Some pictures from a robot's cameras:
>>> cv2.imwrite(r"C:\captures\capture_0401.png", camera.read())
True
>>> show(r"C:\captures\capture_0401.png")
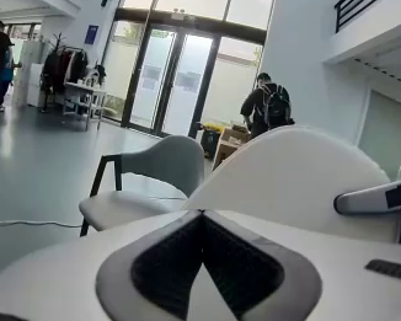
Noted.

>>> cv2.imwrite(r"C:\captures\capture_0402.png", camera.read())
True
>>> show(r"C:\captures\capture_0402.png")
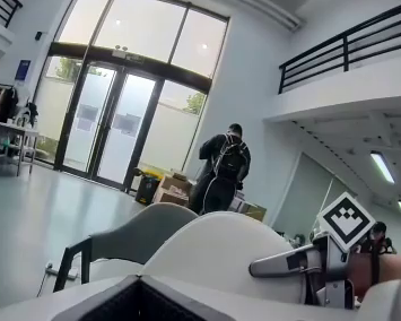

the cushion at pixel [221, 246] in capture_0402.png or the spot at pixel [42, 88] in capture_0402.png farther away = spot at pixel [42, 88] in capture_0402.png
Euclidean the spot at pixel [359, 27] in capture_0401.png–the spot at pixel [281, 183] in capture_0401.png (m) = 3.11
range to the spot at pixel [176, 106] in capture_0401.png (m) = 3.72
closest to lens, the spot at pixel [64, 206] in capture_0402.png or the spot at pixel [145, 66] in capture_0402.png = spot at pixel [64, 206] in capture_0402.png
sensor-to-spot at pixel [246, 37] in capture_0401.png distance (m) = 3.12
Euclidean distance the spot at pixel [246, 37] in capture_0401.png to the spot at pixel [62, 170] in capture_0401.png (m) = 3.78
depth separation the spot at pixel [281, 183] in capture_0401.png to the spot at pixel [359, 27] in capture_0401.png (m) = 1.43
